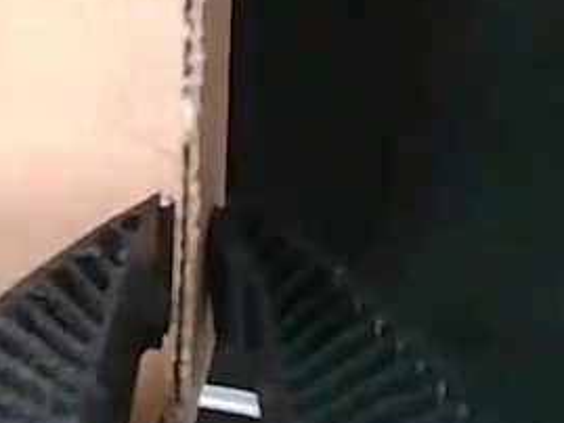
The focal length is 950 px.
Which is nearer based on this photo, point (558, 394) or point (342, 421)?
point (342, 421)

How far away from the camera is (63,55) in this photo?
0.460ft

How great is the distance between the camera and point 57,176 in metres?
0.15

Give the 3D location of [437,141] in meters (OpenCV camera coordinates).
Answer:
(0.024, -0.011, 0.146)

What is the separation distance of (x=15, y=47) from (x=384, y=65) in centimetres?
5.6

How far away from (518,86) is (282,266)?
49 mm

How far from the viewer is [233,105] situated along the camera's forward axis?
146mm

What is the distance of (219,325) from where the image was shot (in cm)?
12.9

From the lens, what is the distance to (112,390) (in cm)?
10.5

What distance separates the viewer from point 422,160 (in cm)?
14.7

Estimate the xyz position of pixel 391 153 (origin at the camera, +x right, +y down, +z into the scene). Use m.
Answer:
(0.017, -0.009, 0.147)

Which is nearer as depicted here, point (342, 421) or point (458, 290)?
point (342, 421)

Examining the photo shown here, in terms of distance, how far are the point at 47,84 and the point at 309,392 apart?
6.8 cm

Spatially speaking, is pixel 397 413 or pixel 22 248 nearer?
pixel 397 413

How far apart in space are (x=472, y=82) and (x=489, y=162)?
0.01m

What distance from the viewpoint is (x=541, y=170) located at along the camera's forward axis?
0.478 ft

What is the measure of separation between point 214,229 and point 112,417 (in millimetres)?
32

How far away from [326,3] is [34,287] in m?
0.06

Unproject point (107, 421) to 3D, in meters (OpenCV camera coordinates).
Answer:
(-0.018, 0.022, 0.104)

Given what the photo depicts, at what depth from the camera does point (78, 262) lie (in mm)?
118

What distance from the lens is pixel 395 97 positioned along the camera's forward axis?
14.4 centimetres
